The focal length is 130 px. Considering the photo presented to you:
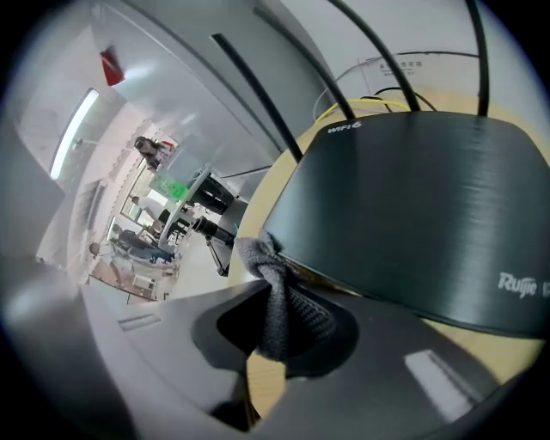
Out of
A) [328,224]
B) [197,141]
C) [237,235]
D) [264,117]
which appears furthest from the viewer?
[197,141]

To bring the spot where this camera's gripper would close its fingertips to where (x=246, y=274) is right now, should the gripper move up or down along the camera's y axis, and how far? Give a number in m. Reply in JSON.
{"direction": "down", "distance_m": 0.022}

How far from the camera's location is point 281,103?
318mm

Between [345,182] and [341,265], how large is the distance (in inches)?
2.24

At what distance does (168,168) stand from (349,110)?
0.99 meters

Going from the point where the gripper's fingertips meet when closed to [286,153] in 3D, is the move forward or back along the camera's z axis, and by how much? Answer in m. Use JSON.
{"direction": "forward", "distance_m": 0.160}

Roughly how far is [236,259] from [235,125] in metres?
0.29

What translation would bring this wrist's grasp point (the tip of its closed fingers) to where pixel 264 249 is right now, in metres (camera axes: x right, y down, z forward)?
(-0.004, -0.025, 0.002)

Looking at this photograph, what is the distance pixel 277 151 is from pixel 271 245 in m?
0.31

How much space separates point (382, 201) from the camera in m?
0.06

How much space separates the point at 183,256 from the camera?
2447mm

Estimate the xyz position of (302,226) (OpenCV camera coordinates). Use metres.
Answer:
(0.018, 0.007, 0.090)

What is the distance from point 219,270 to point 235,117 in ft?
2.03

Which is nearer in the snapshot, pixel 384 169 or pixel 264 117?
pixel 384 169

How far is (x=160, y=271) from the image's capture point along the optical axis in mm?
2479

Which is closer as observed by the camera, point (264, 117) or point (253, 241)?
point (253, 241)

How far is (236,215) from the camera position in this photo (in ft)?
2.51

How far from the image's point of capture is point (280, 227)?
0.336ft

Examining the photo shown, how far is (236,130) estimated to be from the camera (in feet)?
0.89

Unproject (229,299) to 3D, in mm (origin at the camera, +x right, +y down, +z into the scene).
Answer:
(-29, 50, 69)

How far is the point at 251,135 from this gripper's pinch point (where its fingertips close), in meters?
0.30

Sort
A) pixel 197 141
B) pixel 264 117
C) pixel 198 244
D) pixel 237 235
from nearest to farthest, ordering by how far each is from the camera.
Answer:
pixel 237 235 → pixel 264 117 → pixel 197 141 → pixel 198 244

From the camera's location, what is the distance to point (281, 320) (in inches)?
3.32

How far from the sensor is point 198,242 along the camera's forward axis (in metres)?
2.25

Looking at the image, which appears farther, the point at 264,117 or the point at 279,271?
the point at 264,117

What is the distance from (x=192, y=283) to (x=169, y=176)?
1716 mm

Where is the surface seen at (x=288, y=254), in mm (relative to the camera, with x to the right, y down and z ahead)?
(8, 28, 95)
